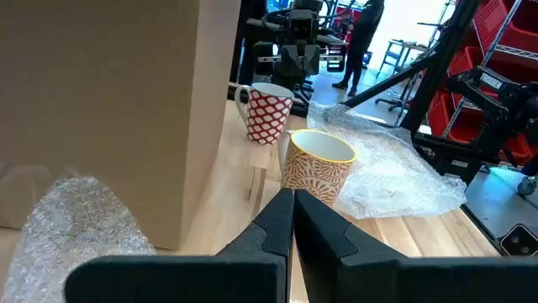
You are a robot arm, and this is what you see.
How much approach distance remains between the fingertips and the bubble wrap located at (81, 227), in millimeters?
approx. 78 millimeters
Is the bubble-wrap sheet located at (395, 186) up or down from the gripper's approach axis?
down
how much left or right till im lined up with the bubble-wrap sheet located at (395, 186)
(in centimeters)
19.8 centimeters to the right
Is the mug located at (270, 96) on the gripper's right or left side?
left
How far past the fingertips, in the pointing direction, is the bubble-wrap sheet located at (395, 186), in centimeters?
approx. 31.6 centimeters
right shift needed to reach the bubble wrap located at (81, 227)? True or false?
false
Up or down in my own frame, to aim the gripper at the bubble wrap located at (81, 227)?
down
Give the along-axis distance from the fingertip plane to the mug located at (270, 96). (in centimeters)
approx. 38.7 centimeters
